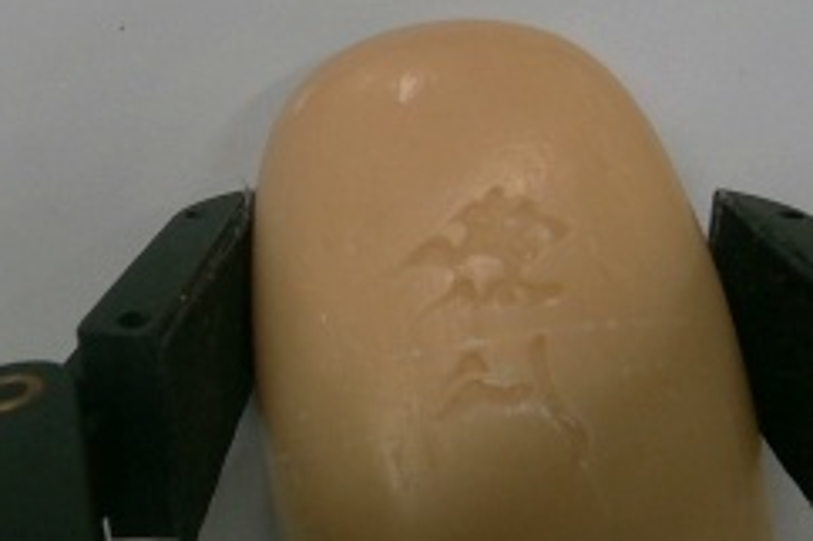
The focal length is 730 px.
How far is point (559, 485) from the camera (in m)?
0.068
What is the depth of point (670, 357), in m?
0.075
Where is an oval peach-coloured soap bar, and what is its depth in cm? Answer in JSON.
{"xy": [502, 388], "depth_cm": 7.0}
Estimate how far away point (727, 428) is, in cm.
7.5
